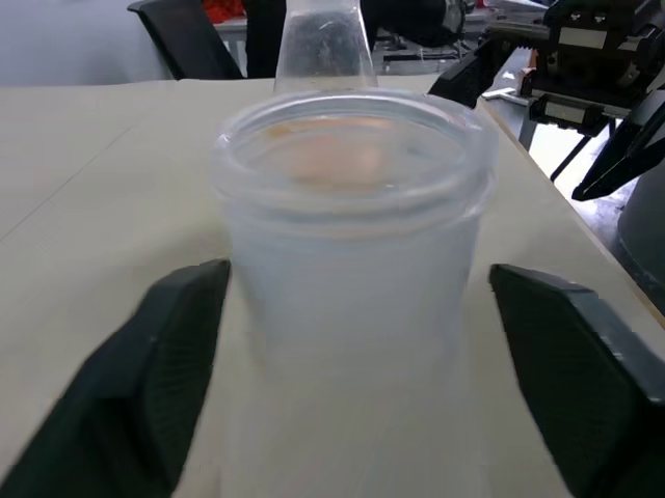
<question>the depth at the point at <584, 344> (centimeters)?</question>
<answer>7 cm.</answer>
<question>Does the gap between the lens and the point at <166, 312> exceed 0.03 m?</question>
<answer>Yes.</answer>
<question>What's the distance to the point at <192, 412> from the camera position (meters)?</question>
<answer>0.07 m.</answer>
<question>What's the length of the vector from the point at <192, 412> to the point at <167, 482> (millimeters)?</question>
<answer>12 mm.</answer>
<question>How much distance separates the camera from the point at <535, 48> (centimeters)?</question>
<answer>22 cm.</answer>
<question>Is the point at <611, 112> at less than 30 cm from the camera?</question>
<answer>Yes.</answer>
